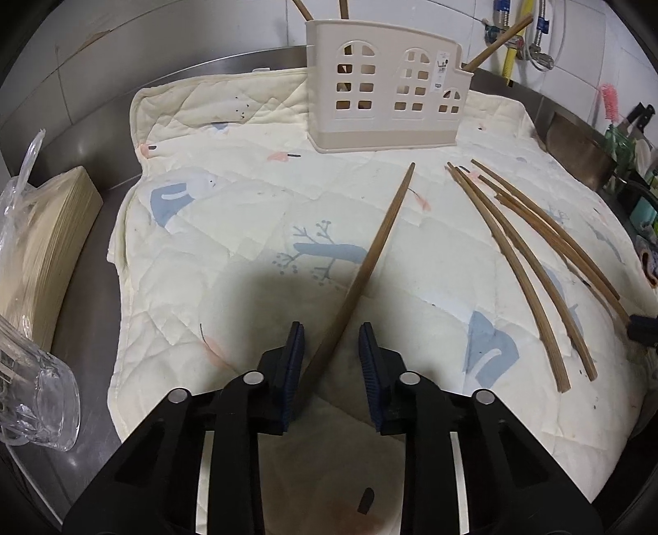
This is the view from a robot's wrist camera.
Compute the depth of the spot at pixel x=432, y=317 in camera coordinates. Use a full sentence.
The spot at pixel x=432, y=317 sits 0.133 meters from the camera.
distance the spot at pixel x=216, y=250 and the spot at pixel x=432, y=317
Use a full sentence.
The spot at pixel x=216, y=250 and the spot at pixel x=432, y=317 sit about 0.143 meters from each other.
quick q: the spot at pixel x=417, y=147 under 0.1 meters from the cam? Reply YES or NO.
NO
